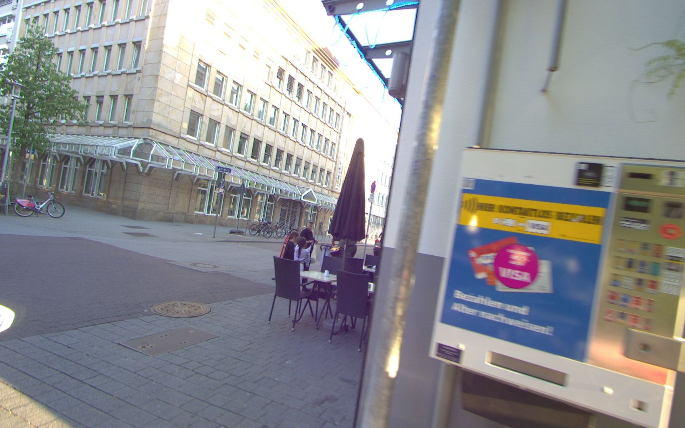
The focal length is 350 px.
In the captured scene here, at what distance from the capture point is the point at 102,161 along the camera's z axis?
21.3 metres

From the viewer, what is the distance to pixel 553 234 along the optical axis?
1567 millimetres

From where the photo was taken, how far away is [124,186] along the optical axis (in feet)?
65.0

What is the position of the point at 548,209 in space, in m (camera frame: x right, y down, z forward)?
(0.94, -0.06, 1.61)

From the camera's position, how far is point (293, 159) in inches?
1234

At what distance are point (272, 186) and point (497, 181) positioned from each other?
1019 inches

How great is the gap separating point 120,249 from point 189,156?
1235cm

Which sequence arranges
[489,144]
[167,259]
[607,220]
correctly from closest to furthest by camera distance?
[607,220]
[489,144]
[167,259]

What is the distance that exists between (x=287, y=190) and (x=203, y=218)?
7.61 m

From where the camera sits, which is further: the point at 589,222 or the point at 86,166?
the point at 86,166

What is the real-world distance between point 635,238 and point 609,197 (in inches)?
7.4

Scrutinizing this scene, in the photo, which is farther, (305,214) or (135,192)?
(305,214)

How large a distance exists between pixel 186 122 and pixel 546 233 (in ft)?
74.9

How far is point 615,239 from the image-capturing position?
1.49 meters

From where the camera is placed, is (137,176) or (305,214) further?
(305,214)

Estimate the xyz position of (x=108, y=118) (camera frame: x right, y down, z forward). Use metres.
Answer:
(-14.27, -6.12, 21.30)

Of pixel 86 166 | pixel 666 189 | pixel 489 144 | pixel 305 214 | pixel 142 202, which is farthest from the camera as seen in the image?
pixel 305 214

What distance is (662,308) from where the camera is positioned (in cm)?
139

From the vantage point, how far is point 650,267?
1.43 m

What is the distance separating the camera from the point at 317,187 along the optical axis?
35.6 metres

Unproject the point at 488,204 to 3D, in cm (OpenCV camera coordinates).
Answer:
(69, -9, 168)

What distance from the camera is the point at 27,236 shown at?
9940 mm

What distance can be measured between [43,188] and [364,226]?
91.0 feet
